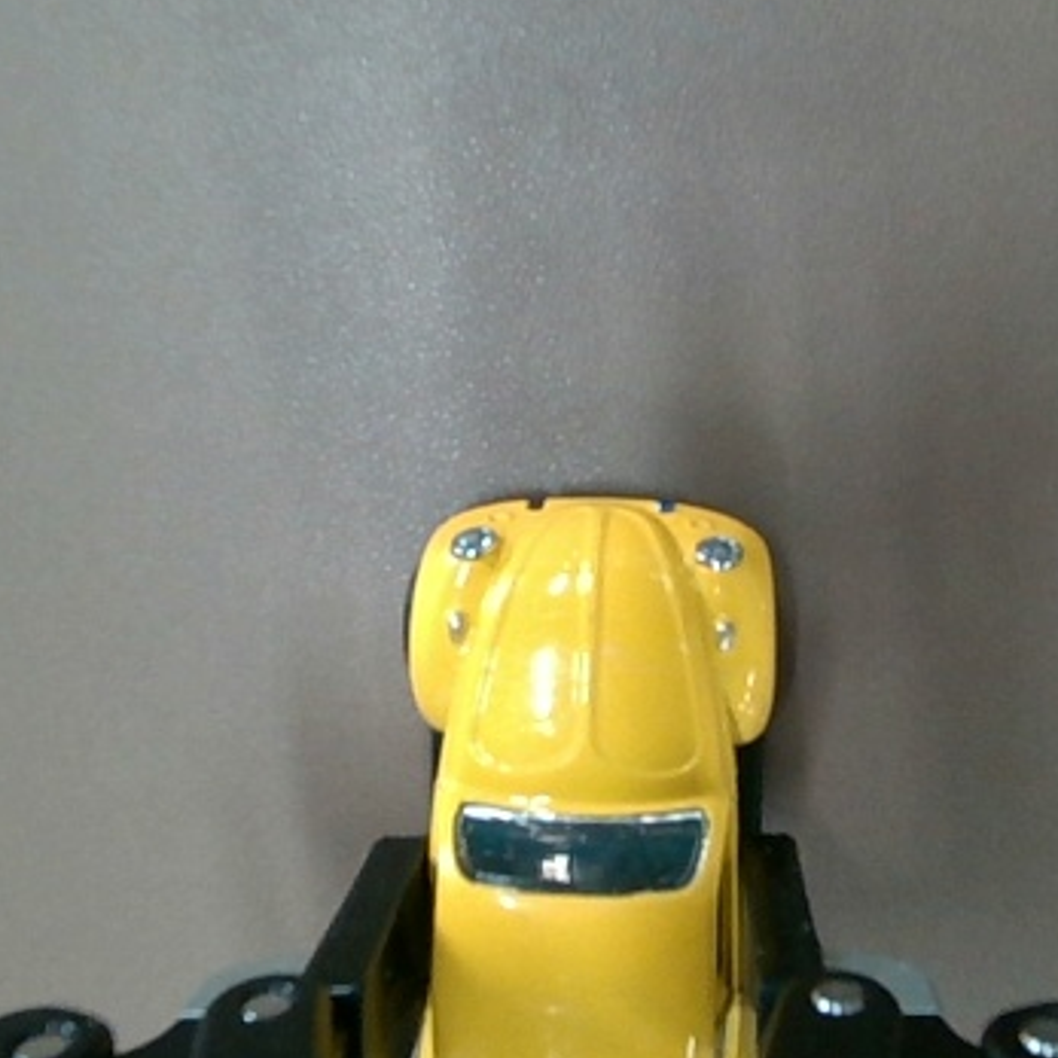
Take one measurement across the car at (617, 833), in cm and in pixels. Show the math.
Physical span ≈ 3.7 cm
Edges: (431, 833), (742, 833)
Span in the image = 742 - 431 = 311 px
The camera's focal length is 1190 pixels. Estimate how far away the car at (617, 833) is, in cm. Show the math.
Depth = focal length · physical span / span in the image = 1190 · 3.7 / 311 = 14.2 cm
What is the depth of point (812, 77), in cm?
15.5
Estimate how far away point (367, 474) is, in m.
0.16
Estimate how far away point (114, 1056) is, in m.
0.11
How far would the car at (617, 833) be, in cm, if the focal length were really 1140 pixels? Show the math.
Depth = focal length · physical span / span in the image = 1140 · 3.7 / 311 = 13.6 cm
